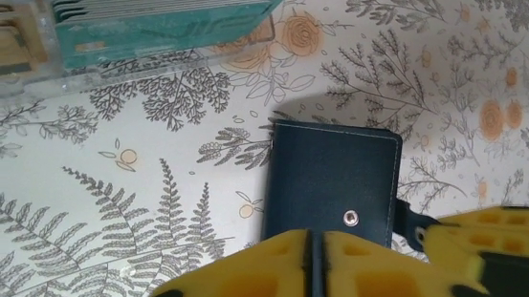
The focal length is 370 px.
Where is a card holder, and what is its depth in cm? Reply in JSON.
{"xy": [334, 177], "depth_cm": 21.0}
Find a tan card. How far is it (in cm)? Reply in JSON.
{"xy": [19, 44], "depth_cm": 14.7}
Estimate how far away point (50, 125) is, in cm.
17.0
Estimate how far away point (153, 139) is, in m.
0.193
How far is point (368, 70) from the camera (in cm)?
27.3
